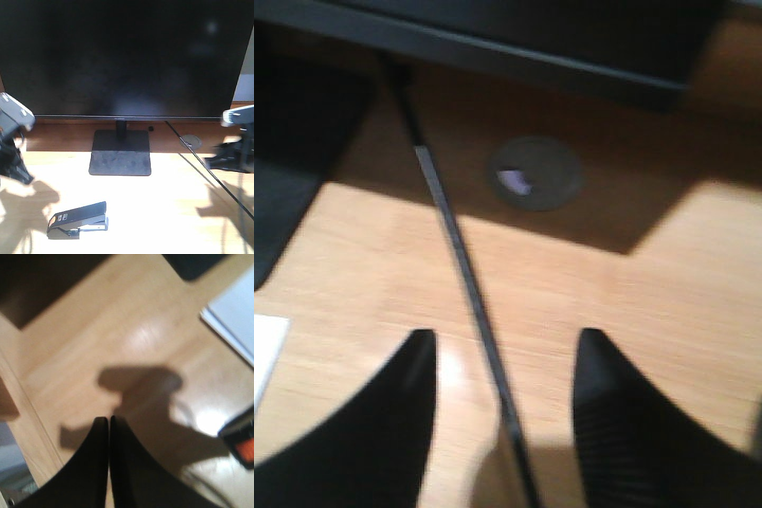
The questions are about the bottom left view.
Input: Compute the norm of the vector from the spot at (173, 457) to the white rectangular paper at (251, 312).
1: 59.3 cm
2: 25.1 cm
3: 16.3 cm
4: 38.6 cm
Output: 3
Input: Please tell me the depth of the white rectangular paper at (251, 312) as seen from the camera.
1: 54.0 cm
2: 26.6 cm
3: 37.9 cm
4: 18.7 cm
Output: 2
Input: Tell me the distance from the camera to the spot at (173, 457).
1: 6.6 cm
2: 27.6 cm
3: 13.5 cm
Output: 2
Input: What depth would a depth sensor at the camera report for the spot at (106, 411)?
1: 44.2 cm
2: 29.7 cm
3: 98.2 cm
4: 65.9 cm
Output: 2
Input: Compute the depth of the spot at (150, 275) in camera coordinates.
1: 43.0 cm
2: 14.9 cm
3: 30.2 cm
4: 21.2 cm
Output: 3
